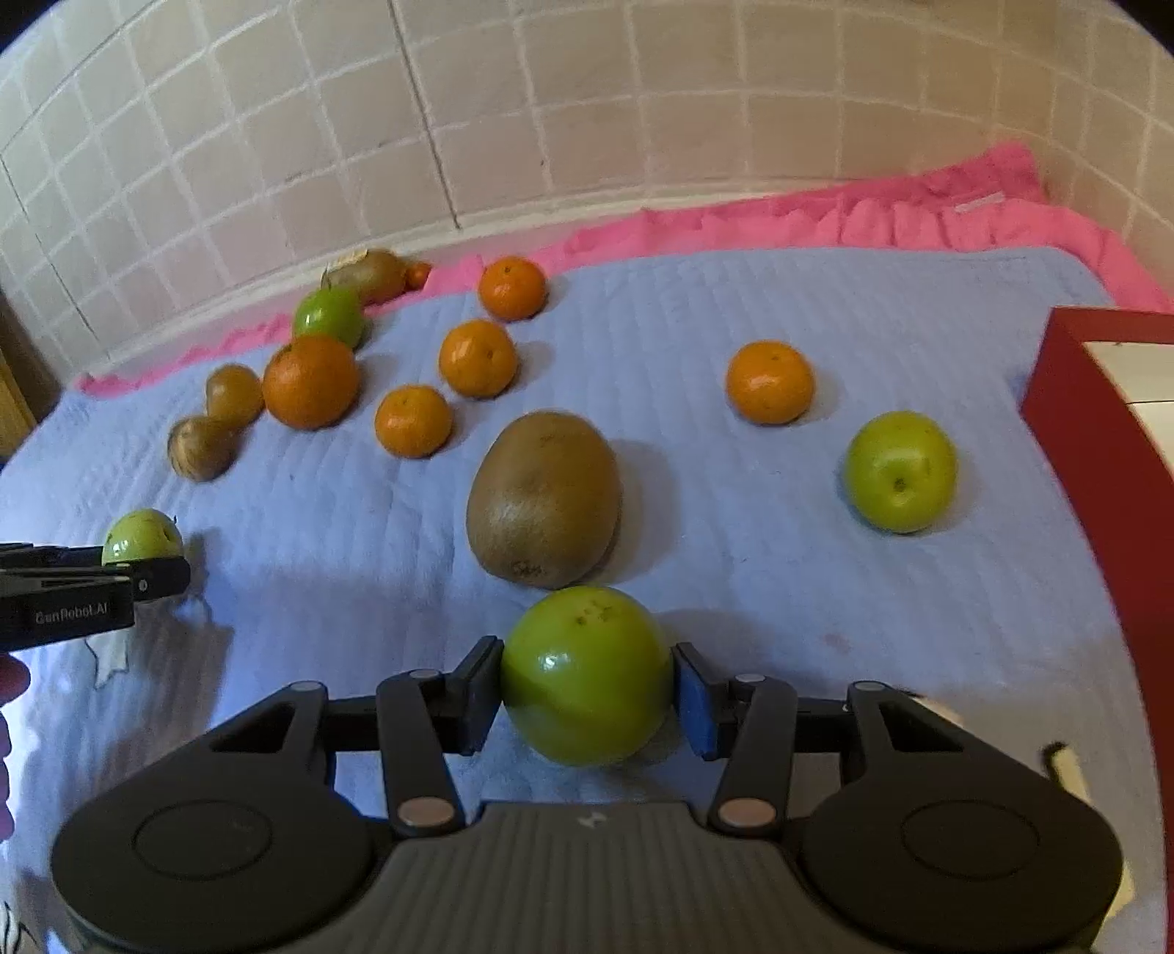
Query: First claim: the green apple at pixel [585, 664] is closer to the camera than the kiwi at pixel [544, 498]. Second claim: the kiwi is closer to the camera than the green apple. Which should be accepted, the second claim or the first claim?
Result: the first claim
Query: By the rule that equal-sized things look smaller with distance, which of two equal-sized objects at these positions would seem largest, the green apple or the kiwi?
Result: the green apple
